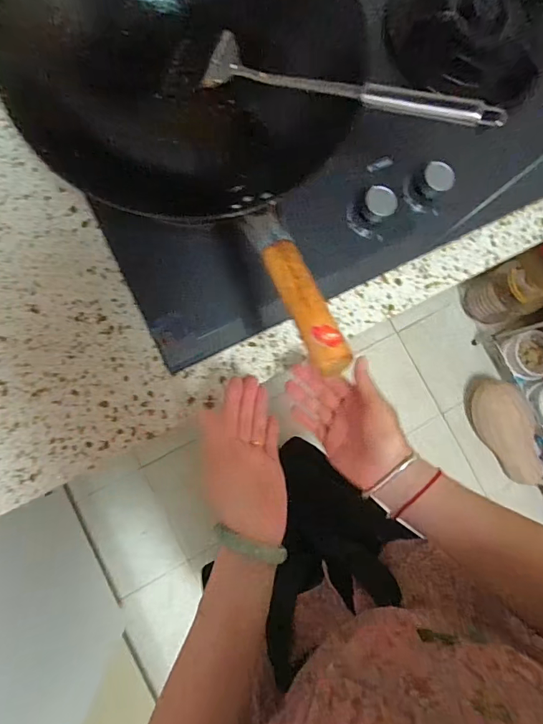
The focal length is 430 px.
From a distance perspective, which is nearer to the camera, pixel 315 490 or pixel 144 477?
pixel 315 490

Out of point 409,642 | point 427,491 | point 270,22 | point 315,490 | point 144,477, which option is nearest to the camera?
point 409,642

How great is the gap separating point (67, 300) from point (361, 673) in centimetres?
48.1

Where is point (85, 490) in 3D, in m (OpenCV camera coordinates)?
(-0.524, 0.362, 1.222)

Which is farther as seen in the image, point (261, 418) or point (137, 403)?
point (137, 403)

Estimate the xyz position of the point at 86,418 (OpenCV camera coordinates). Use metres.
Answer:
(-0.220, 0.067, 0.513)

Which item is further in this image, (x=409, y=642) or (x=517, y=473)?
(x=517, y=473)

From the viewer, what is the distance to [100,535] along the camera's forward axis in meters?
1.228

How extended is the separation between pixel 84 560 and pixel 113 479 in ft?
0.789

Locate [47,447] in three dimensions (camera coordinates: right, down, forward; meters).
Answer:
(-0.262, 0.100, 0.506)

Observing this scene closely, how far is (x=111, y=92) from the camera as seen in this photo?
44.8cm

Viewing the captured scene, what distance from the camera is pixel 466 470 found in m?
1.363

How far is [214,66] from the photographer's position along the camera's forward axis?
1.464ft

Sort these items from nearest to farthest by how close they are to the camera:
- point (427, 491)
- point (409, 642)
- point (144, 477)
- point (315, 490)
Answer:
point (409, 642) < point (427, 491) < point (315, 490) < point (144, 477)

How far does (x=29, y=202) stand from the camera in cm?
53.5

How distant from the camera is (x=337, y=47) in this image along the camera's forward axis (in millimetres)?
440

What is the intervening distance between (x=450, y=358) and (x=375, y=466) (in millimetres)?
1106

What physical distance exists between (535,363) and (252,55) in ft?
4.051

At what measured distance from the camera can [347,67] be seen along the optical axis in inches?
17.44

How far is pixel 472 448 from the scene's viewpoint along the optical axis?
1361 mm

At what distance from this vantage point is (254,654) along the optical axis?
1.121 ft

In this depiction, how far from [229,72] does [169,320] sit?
10.88 inches

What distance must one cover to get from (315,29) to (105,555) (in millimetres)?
1291
